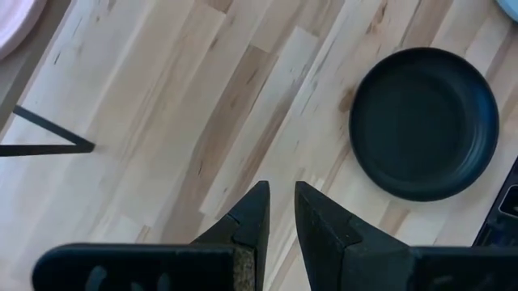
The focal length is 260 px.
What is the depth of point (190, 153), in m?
0.35
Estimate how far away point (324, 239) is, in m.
0.07
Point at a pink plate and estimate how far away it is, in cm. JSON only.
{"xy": [13, 16], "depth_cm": 18.9}
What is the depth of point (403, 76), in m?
0.35
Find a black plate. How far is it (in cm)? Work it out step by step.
Location: (423, 122)
Edges: (424, 48), (424, 200)
Size in pixels = 200 - 48 = 152 px
Physical size ~ 19.7 cm
Depth = focal length * physical size / size in pixels = 260 * 19.7 / 152 = 33.7 cm
